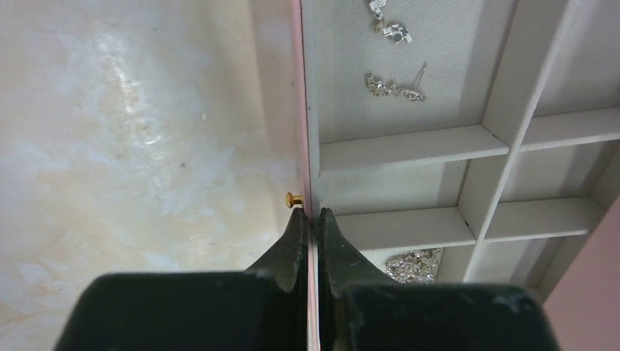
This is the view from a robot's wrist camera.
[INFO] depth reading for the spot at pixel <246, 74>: 126 mm.
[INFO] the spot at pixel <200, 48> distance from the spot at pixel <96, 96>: 46 mm.
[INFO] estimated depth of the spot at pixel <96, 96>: 123 mm.
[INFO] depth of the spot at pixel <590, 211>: 171 mm.
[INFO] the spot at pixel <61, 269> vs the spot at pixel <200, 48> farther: The spot at pixel <61, 269>.
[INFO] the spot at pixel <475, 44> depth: 128 mm.
